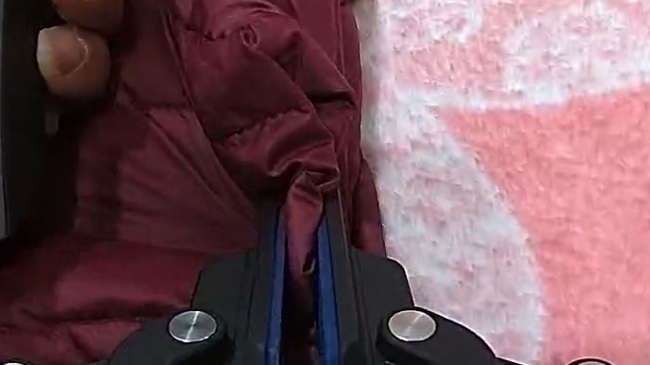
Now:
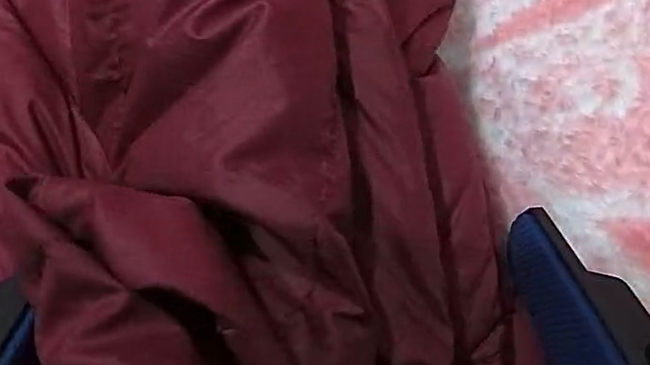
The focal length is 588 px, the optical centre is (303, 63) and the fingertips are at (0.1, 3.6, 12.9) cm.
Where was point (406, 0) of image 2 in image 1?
out of view
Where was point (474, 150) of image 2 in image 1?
[356, 56]
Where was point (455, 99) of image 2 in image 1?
[351, 26]
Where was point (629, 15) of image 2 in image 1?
out of view
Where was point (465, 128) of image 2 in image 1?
[353, 43]
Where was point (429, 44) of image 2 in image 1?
out of view
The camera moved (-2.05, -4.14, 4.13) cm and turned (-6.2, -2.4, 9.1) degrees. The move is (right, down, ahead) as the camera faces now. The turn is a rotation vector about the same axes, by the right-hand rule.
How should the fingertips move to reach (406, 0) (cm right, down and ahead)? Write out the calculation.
In image 1: out of view, so can't triangulate
Estimated depth: about 13.6 cm
Right of the camera = (x - centre x) * depth / focal length = (406 - 303) * 13.6 / 588 = 2.4 cm
Down from the camera = (y - centre y) * depth / focal length = (0 - 63) * 13.6 / 588 = -1.5 cm
From the fingertips = (right, down, depth) - fingertips = (2.4, -1.5, 13.6) - (0.1, 3.6, 12.9) = (2.3, -5.1, 0.7) cm
Would closing now pinch that exact spot? no
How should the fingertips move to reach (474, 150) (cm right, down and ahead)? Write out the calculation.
In image 1: (356, 56)
Lens distortion: small
Corrected for the turn = (356, 56) rotated by (6.2, 2.4, -9.1) degrees = (374, -18)
Parallax in y = -18 - 150 = -168 px
Pixels from centre = -18 - 63 = -81 px
Depth = (focal length * move down - pixels from centre * move ahead) / parallax = (588 * (-4.14) - (-81) * 4.13) / (-168) = (-2434.32 - (-334.53)) / (-168) = -2099.79 / (-168) = 12.5 cm
Right of the camera: about 3.8 cm
Down from the camera: about 1.9 cm
From the fingertips = (right, down, depth) - fingertips = (3.8, 1.9, 12.5) - (0.1, 3.6, 12.9) = (3.7, -1.7, -0.4) cm
Would closing now pinch that exact spot? maybe
